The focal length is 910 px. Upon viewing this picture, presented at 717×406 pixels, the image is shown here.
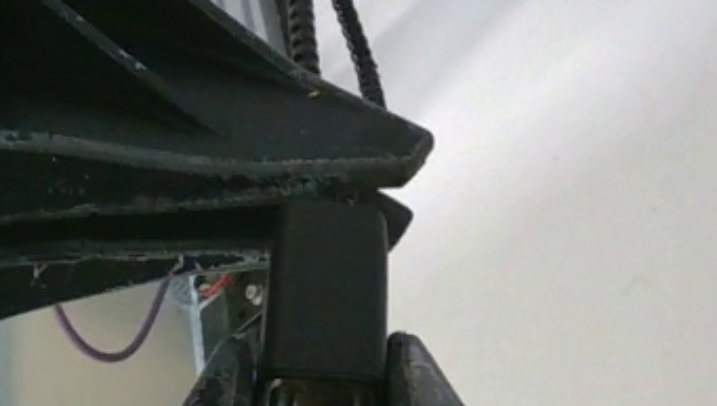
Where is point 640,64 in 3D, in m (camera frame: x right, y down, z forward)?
(0.141, -0.069, 0.461)

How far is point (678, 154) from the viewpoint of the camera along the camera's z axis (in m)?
0.427

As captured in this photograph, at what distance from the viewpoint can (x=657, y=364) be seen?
0.396 m

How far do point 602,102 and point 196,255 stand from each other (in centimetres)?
35.3

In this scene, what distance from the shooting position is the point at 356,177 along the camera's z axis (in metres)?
0.161

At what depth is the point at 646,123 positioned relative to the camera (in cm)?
44.7

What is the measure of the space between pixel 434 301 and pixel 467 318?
28mm

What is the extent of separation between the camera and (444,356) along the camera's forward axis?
19.13 inches

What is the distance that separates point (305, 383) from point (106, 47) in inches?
2.93

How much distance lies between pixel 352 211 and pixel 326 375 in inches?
1.11

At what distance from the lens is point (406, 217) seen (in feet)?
0.548

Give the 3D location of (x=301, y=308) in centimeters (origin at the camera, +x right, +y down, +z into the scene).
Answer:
(-0.8, 1.5, 12.5)

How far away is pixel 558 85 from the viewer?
19.59 inches

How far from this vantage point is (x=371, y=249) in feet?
0.435

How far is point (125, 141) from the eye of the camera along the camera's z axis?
0.500 ft

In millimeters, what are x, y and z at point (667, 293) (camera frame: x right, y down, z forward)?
(137, 41, 405)
